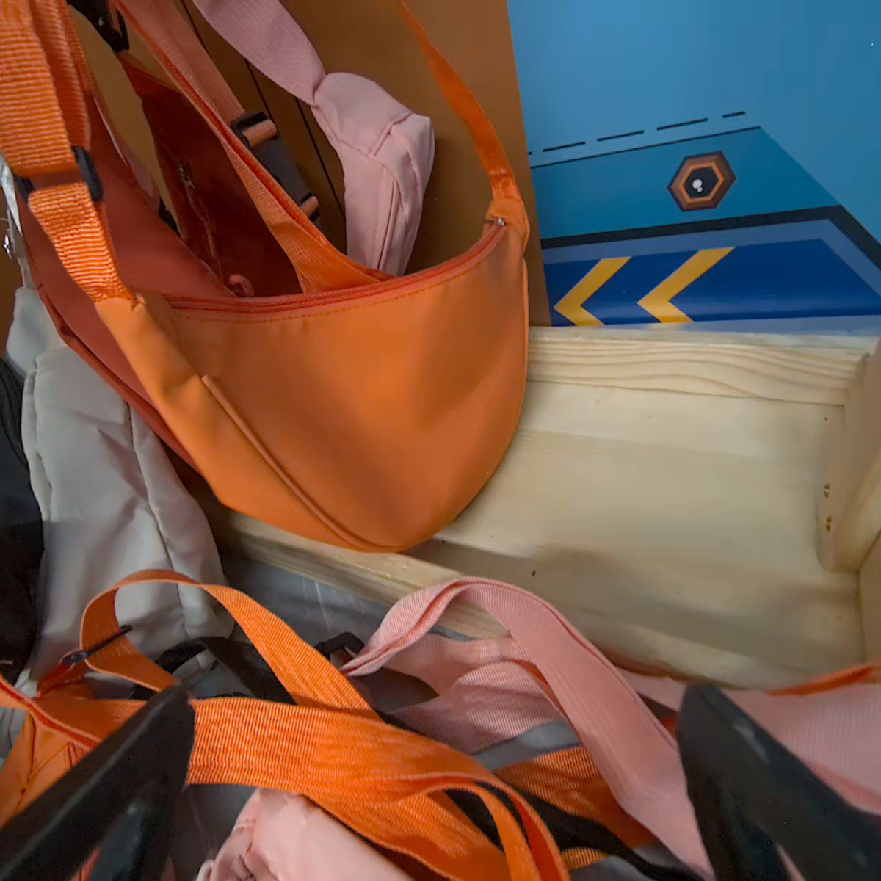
Where is the pink bag @ (380, 136) left-right relative to the gripper fingers, and how far, in millimeters? No need to be exact. Leave out the unit. Use signs: + is left. Answer: 43
what is distance of the pink bag @ (380, 136) to the camera
Measure in millimeters. No need to be exact. Leave out the unit. Answer: 344
